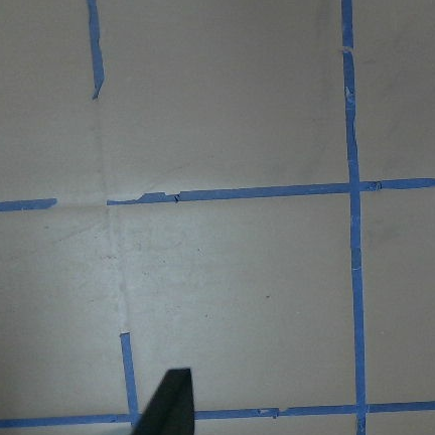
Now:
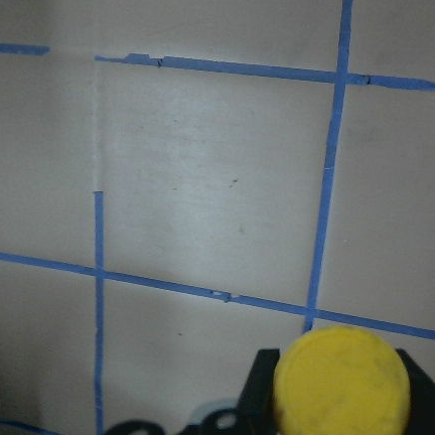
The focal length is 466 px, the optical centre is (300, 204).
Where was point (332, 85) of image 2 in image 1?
[348, 194]
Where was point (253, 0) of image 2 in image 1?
[262, 130]
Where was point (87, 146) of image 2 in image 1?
[107, 290]
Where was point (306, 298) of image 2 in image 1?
[355, 396]
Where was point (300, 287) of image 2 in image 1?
[347, 386]
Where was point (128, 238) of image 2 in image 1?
[162, 374]
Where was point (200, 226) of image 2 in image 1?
[237, 347]
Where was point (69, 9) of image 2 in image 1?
[76, 161]
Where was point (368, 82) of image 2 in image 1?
[379, 187]
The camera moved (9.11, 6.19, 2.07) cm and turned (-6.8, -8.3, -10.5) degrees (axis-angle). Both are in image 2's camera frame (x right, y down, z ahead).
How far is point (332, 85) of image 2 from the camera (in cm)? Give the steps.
In image 1: (348, 194)
Lens distortion: small
With the camera's turn undone = (348, 194) rotated by (6.8, 8.3, 10.5) degrees = (424, 153)
Parallax in x = 424 - 332 = 92 px
Pixels from centre = 424 - 300 = 124 px
Depth = (focal length * move right - pixels from centre * move ahead) / parallax = (466 * 9.11 - 124 * 2.07) / 92 = (4245.26 - 256.68) / 92 = 3988.58 / 92 = 43.4 cm
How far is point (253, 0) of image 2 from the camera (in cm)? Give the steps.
In image 1: (262, 130)
Lens distortion: small
With the camera's turn undone = (262, 130) rotated by (6.8, 8.3, 10.5) degrees = (349, 72)
Parallax in x = 349 - 253 = 96 px
Pixels from centre = 349 - 300 = 49 px
Depth = (focal length * move right - pixels from centre * move ahead) / parallax = (466 * 9.11 - 49 * 2.07) / 96 = (4245.26 - 101.43) / 96 = 4143.83 / 96 = 43.2 cm
